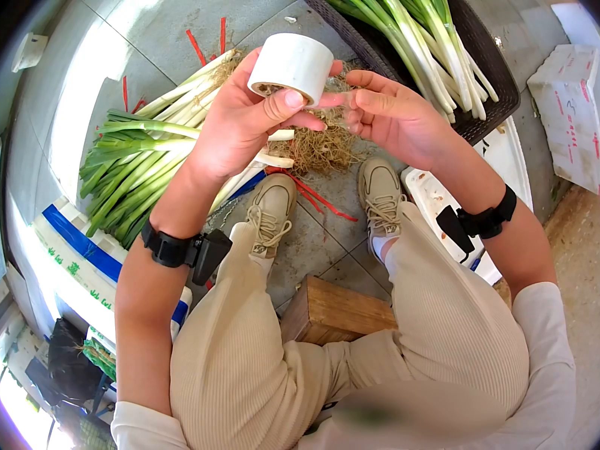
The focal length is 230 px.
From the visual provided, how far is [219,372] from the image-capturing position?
0.188m

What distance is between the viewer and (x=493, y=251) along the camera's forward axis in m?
0.234

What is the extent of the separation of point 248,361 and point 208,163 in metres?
0.212

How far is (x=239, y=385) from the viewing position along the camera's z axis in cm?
18.5

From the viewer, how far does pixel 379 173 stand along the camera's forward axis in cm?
49.8

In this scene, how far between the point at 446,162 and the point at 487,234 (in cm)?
10.7

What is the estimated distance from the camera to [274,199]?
51.5cm

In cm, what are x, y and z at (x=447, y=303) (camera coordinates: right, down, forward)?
(17.6, 9.3, 22.4)

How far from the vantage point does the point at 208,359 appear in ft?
0.637

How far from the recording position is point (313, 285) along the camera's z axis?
0.610 metres

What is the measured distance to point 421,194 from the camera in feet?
1.739

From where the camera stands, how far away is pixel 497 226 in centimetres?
20.0

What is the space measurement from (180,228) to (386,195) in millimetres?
436

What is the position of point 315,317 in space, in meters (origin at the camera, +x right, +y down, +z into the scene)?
(0.033, 0.209, 0.495)

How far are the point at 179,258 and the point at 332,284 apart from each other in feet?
1.672

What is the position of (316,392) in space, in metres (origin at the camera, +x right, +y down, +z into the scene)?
(0.021, 0.250, 0.280)

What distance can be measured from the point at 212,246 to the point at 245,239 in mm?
111
